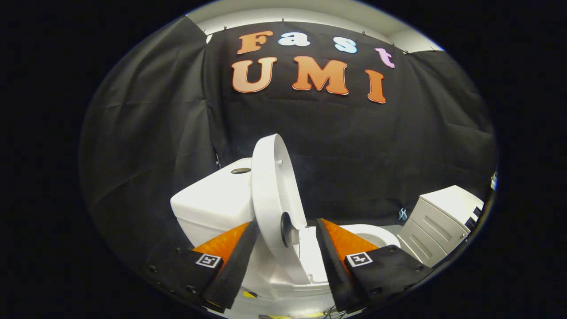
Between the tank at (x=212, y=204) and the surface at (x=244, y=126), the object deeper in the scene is the surface at (x=244, y=126).
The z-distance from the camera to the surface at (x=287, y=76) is 0.754 metres.
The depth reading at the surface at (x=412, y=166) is 0.910 metres.
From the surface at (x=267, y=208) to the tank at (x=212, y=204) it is 0.097 metres.
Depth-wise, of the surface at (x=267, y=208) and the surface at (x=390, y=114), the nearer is the surface at (x=267, y=208).
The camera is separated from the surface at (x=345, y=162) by 0.936 metres.
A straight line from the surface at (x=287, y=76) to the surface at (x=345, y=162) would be 0.761 metres long.
